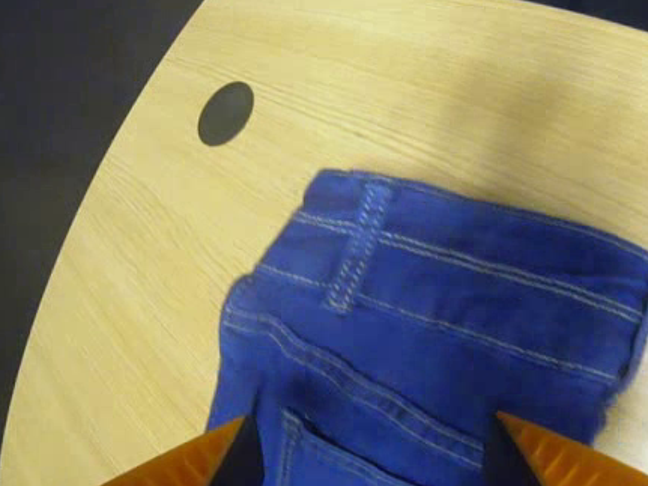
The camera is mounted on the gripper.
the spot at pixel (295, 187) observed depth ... 30.3 centimetres
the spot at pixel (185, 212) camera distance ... 35.8 centimetres
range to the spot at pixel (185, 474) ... 11.2 centimetres
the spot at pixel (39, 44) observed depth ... 34.5 centimetres
